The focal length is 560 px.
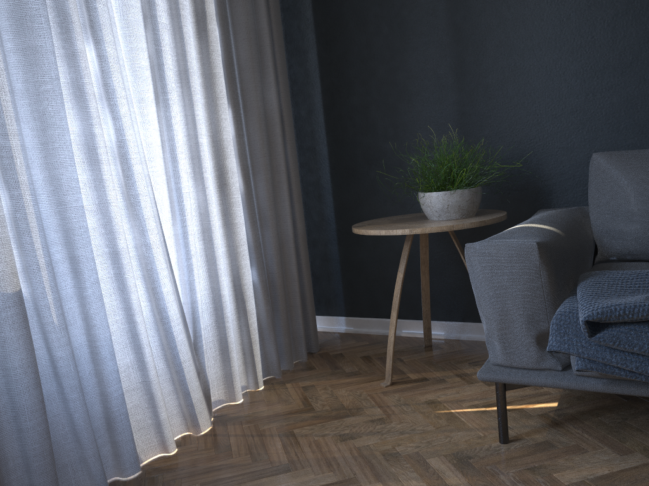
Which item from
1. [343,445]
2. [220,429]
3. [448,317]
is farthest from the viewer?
[448,317]

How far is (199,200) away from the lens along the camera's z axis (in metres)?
2.02

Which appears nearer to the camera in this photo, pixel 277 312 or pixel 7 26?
pixel 7 26

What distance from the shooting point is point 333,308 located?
2946 millimetres

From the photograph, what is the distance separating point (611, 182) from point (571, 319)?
2.21 feet

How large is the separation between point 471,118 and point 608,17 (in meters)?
0.61

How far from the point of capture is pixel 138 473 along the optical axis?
169cm

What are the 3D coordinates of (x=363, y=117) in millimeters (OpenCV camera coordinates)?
(185, -640, 2668)

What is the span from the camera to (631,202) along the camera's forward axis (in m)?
1.83

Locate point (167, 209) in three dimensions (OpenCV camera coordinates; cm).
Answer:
(-53, -14, 191)

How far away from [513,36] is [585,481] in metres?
1.69

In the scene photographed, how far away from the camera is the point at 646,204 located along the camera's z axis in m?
1.80

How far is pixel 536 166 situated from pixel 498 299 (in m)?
0.97

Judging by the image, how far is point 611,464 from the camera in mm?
1462

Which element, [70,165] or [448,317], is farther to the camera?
[448,317]

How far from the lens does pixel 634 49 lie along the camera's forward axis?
2.07 meters

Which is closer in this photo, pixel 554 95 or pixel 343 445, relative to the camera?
pixel 343 445

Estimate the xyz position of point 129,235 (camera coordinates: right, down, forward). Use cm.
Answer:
(-61, -5, 175)

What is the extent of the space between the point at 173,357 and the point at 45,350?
412 mm

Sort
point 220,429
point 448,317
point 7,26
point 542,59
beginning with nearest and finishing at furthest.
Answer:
point 7,26, point 220,429, point 542,59, point 448,317

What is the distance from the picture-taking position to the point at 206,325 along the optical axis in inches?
81.4

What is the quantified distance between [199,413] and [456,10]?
75.0 inches

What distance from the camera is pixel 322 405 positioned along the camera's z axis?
2.03 meters
